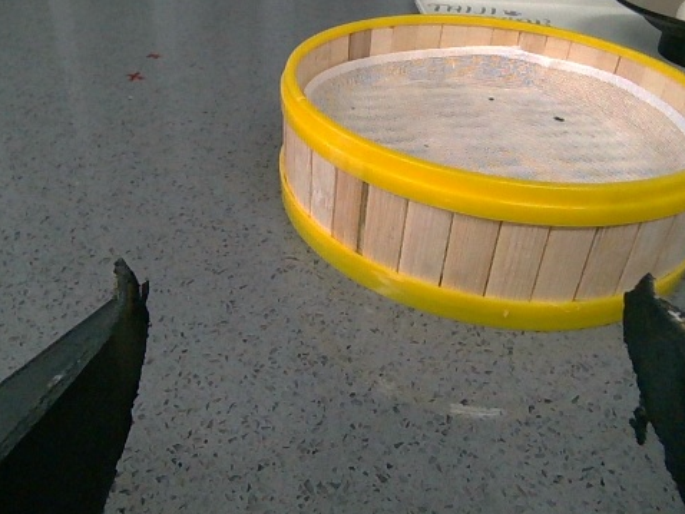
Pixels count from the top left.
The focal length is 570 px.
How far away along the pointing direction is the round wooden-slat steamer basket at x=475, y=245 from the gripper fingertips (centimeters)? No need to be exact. Roughly 10 centimeters.
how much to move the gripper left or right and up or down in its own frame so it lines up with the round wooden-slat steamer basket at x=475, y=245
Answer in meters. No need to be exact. Right 0.05 meters, down 0.06 meters.
